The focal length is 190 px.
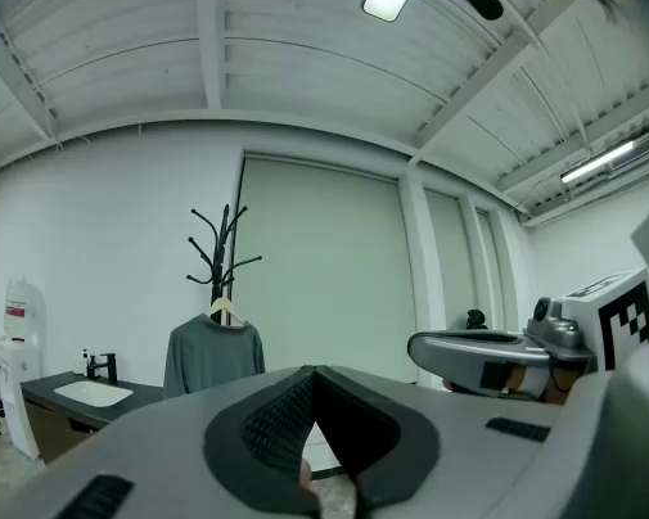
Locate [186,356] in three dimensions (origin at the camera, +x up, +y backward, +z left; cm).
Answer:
(-34.2, -54.7, 48.7)

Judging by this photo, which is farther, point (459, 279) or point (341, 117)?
point (459, 279)

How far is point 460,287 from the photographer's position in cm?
191.2

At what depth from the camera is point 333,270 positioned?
5.011 feet

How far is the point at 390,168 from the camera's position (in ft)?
6.223

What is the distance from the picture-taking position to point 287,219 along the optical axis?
5.008ft

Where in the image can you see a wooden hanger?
(221, 306)

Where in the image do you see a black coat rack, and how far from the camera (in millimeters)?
[217, 260], 844 millimeters

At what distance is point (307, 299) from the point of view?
1.399 metres

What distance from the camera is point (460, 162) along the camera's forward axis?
2.046 m

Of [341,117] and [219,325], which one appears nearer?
[219,325]

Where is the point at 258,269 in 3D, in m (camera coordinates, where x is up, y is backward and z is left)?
(-0.067, -1.351, 0.473)

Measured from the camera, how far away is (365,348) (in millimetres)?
1433

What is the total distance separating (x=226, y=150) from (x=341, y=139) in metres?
1.047

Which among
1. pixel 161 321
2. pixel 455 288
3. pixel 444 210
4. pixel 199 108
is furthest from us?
pixel 444 210

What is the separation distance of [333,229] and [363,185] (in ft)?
2.060

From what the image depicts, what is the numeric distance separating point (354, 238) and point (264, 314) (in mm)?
965

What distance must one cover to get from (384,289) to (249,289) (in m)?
1.100

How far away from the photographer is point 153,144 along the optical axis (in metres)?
1.168
